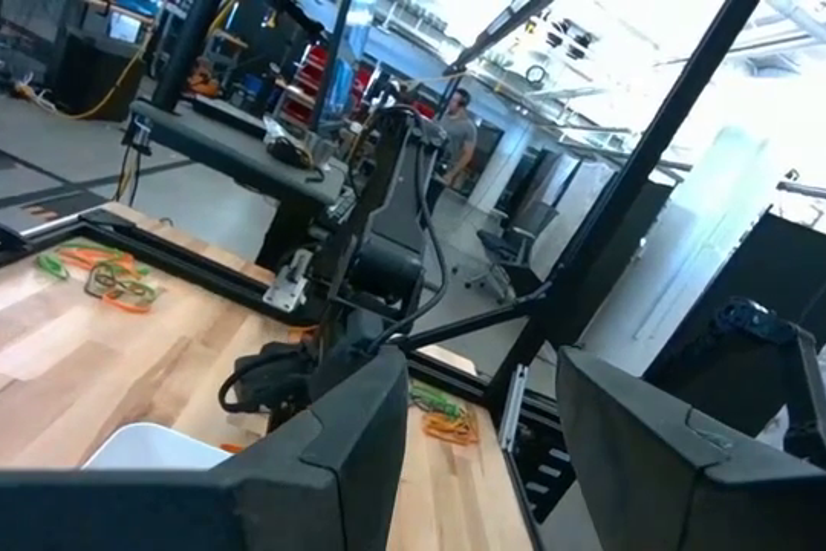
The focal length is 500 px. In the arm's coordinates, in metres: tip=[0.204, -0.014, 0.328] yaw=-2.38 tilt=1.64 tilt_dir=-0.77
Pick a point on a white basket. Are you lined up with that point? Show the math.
White basket: at (144, 446)
Spot straight below the gripper: below the image
Gap right in the image ~ -0.130 m
Gap up in the image ~ 0.240 m
Image right, in the arm's axes = (cos(yaw), sin(yaw)) = (cos(-2.38), sin(-2.38)) = (-0.724, -0.690)
Image up, in the arm's axes = (-sin(yaw), cos(yaw)) = (0.690, -0.724)
Move = gap right * image right + gap up * image up = -0.130 * (-0.724, -0.690) + 0.240 * (0.690, -0.724) = (0.260, -0.084) m
Target = tip + move = (0.204, -0.014) + (0.260, -0.084) = (0.464, -0.098) m
Length of the move = sqrt(0.260**2 + (-0.084)**2) = 0.273 m
Lined up (within 0.02 m)? 0.273 >= 0.02, so no
